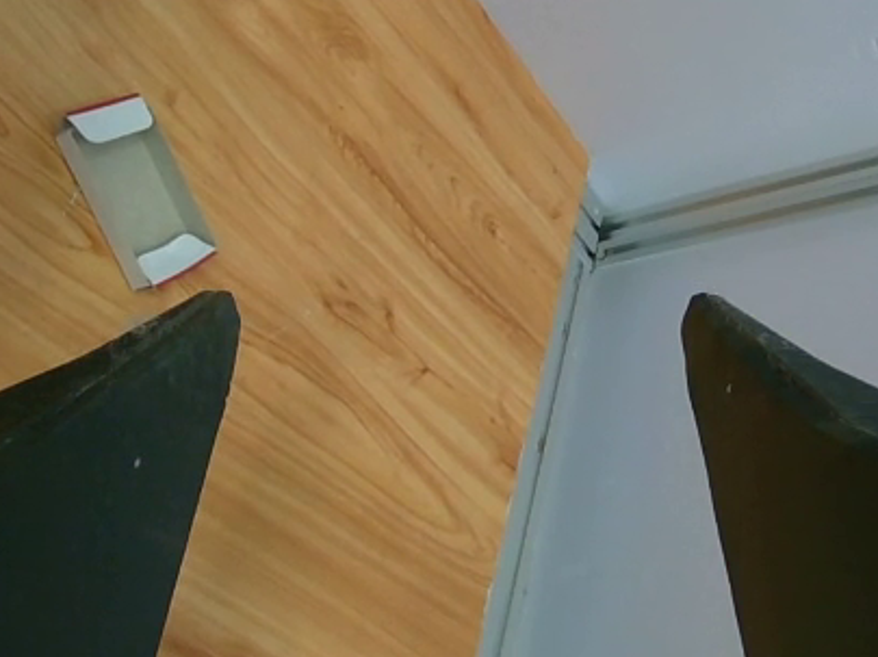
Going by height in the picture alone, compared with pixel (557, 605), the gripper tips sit higher.
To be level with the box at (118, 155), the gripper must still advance 15 centimeters.
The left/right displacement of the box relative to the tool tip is 15 centimeters to the left.
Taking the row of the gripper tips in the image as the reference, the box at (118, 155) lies above it.
